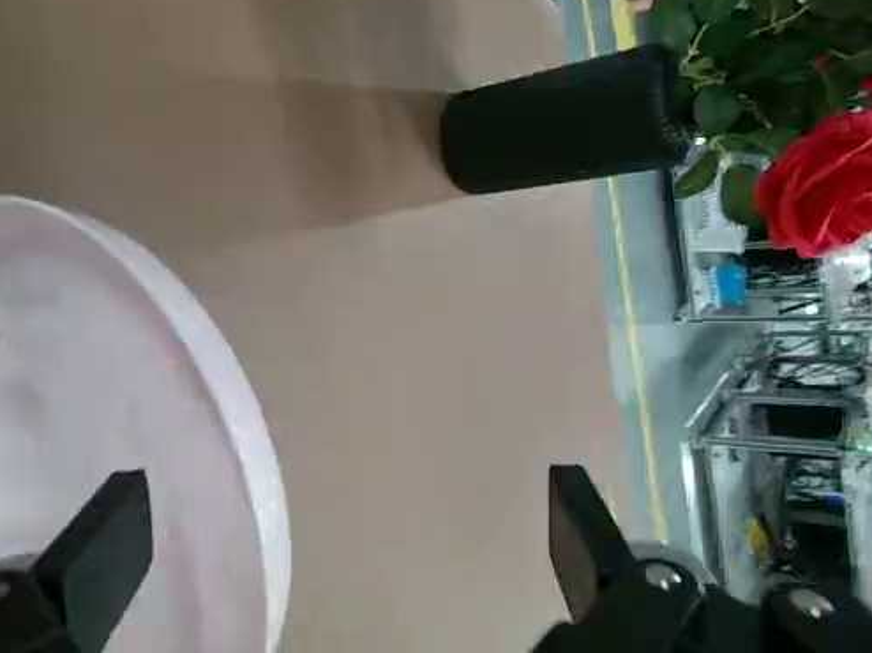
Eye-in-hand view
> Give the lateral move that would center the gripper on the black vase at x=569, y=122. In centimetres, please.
The side-to-side move that centers the gripper on the black vase at x=569, y=122 is 14.1 centimetres to the right.
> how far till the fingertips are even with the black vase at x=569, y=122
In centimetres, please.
Measured along the approach axis, the fingertips are short of the black vase at x=569, y=122 by 38.0 centimetres.
